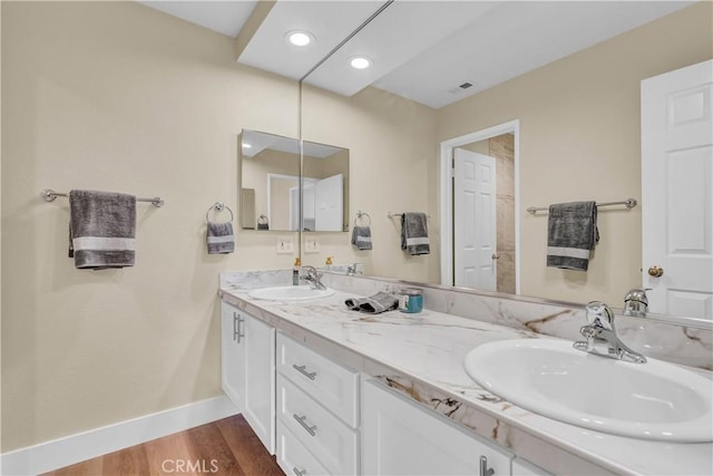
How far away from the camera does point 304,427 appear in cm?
120

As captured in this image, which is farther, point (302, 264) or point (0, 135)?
point (302, 264)

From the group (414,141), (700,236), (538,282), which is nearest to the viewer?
(700,236)

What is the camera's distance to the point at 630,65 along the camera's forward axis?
2.88ft

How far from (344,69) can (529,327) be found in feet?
5.66

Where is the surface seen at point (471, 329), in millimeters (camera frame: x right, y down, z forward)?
(394, 312, 1143)

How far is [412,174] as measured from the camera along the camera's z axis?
4.85ft

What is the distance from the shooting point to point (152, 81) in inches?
73.9

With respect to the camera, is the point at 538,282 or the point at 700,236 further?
the point at 538,282

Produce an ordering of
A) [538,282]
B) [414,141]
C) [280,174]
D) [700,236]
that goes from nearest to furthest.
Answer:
[700,236]
[538,282]
[414,141]
[280,174]

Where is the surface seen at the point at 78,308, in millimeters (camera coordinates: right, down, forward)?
(-1401, 354, 1687)

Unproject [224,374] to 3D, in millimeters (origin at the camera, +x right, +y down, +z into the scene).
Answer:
(-803, 827, 2035)

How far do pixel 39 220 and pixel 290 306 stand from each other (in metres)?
1.27

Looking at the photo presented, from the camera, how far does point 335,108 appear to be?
212 centimetres

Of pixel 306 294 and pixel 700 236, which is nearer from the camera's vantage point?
pixel 700 236

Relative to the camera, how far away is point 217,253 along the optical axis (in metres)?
2.00

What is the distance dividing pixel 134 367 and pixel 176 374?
0.74 ft

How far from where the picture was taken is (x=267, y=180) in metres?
2.24

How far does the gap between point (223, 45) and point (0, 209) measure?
145cm

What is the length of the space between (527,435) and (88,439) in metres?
2.14

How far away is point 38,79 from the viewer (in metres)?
1.60

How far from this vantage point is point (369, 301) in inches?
56.6

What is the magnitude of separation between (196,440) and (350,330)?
1400mm
